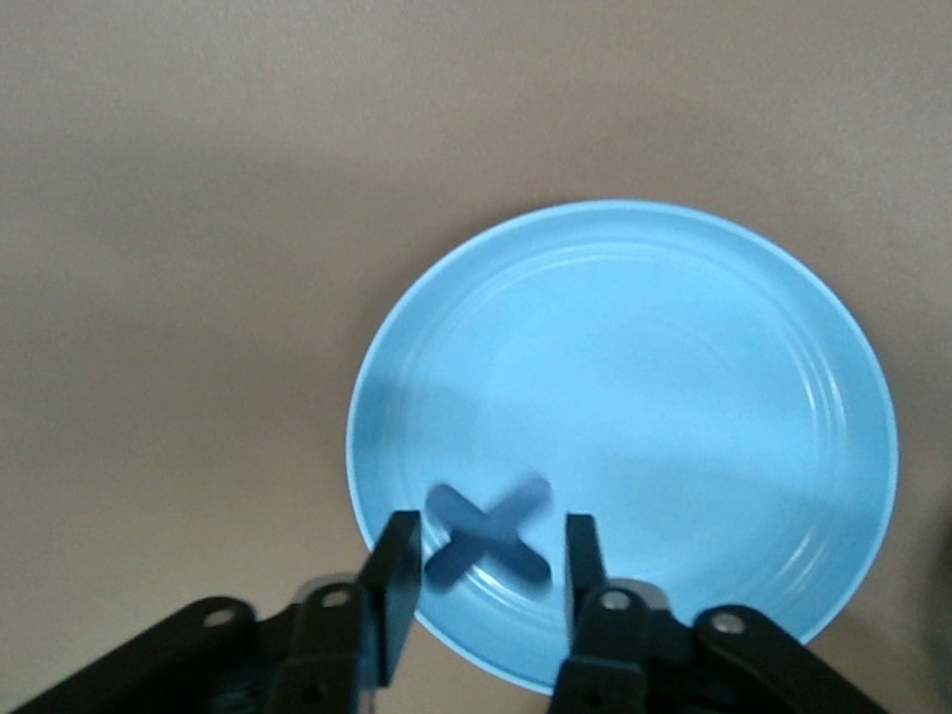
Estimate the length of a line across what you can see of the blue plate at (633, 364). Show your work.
Physical span ≈ 19.3 cm
Edge pixels: (350, 487), (885, 384)
Span in the image = √((885 - 350)² + (487 - 384)²) = 545 px
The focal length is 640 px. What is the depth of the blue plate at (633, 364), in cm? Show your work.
Distance = focal length · physical span / span in the image = 640 · 19.3 / 545 = 22.7 cm
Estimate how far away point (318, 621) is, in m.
0.11
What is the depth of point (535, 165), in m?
0.23
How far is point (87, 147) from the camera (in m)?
0.25
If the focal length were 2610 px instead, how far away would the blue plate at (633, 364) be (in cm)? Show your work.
Distance = focal length · physical span / span in the image = 2610 · 19.3 / 545 = 92.4 cm
